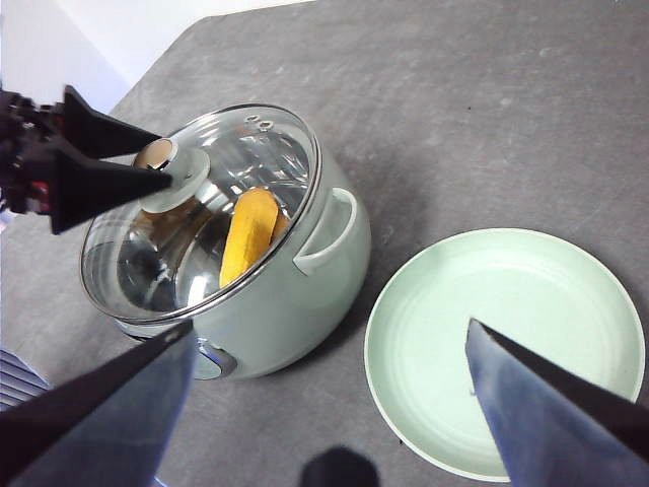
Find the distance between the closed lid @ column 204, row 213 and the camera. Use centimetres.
52 centimetres

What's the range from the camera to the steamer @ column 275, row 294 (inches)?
14 inches

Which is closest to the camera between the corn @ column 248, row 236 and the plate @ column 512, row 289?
The plate

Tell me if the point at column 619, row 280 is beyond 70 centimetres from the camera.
No

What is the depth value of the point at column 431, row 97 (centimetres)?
57 centimetres

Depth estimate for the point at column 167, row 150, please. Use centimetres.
37 centimetres

